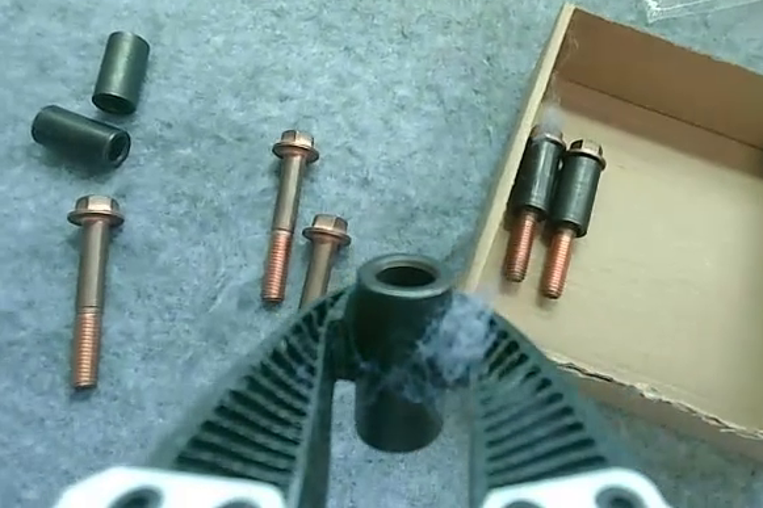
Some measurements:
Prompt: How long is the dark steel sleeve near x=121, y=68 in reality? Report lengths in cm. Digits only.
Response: 3.8

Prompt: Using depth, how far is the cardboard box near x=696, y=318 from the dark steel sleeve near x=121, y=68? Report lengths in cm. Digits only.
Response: 27.8

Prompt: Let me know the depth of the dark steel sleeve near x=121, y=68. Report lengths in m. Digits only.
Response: 0.264

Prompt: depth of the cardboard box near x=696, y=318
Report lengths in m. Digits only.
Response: 0.264

